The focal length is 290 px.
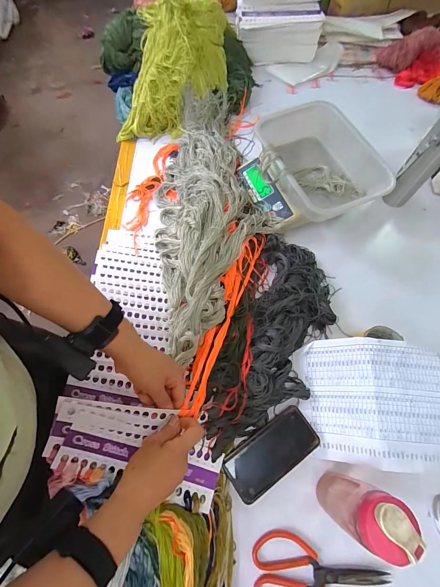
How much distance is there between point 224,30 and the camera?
2.565 ft

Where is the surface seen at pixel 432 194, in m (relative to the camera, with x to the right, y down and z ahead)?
(0.542, -0.254, 0.735)

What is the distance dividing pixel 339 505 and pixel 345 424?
0.132m

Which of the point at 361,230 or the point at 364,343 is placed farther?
the point at 361,230

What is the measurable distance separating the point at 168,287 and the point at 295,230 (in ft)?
1.077

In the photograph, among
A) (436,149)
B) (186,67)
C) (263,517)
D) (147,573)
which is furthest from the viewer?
(186,67)

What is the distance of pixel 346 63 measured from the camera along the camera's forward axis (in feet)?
3.048

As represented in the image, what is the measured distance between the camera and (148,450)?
1.248ft

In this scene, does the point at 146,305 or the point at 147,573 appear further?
the point at 146,305

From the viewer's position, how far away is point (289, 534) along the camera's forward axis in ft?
1.532

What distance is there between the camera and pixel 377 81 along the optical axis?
918 mm

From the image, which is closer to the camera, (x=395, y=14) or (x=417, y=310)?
(x=417, y=310)

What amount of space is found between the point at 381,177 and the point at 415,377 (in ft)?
1.302

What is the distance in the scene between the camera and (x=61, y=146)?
1620 mm

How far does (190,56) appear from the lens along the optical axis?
0.700 m

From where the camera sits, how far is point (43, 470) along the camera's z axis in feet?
1.421

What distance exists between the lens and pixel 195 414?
45.6 centimetres

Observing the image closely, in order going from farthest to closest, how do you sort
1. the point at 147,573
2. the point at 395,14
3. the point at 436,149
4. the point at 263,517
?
the point at 395,14, the point at 436,149, the point at 263,517, the point at 147,573

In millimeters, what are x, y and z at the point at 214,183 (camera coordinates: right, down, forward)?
(-13, -244, 640)

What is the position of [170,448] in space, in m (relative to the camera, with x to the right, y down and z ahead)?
(-0.067, 0.210, 0.391)

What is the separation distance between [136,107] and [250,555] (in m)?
0.973

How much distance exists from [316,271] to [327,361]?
192 millimetres

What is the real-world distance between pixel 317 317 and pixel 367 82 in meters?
0.850
